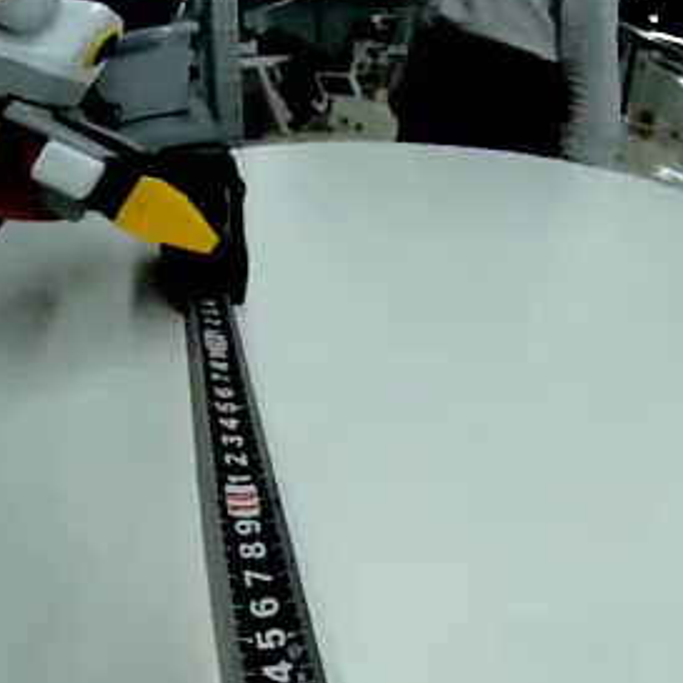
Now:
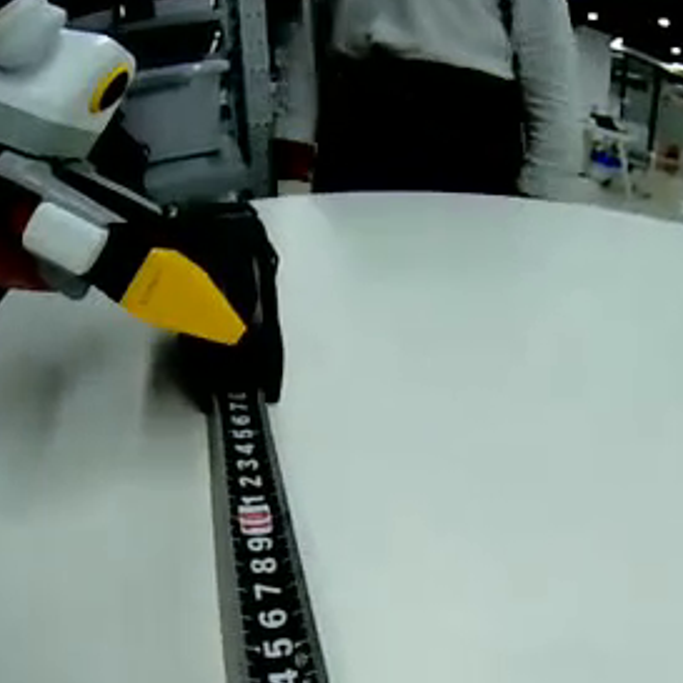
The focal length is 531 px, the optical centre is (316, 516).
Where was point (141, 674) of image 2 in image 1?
[133, 506]
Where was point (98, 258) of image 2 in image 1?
[96, 185]
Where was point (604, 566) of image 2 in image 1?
[530, 425]
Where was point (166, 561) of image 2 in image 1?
[153, 424]
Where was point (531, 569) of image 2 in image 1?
[465, 423]
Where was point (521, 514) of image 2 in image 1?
[457, 385]
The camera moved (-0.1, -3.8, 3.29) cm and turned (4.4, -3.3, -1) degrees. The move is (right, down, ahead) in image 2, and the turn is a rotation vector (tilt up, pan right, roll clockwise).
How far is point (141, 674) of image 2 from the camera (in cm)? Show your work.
Match in image 1: (133, 506)
Lens distortion: too large to triangulate
Estimated depth ≈ 14.9 cm
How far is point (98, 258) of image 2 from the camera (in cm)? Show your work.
Match in image 1: (96, 185)
Lens distortion: too large to triangulate
Estimated depth ≈ 18.6 cm
